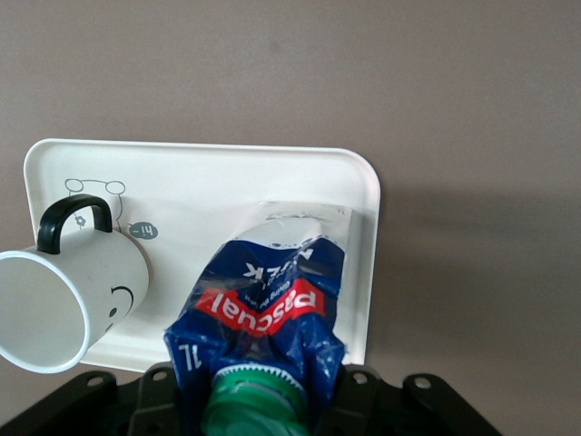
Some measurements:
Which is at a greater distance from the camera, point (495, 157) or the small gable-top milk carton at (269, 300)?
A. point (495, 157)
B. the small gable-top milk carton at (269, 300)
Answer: A
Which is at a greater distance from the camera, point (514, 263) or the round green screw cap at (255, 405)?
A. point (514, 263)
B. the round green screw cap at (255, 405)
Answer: A
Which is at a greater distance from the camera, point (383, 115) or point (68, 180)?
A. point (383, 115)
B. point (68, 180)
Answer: B
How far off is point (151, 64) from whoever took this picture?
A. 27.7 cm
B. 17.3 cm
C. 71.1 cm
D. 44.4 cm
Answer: A
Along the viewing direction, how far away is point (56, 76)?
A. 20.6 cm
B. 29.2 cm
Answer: B
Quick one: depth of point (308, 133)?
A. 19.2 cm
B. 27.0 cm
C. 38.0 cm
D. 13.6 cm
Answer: B
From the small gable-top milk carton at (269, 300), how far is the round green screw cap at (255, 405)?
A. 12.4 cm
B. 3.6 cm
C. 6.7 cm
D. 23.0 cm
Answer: B
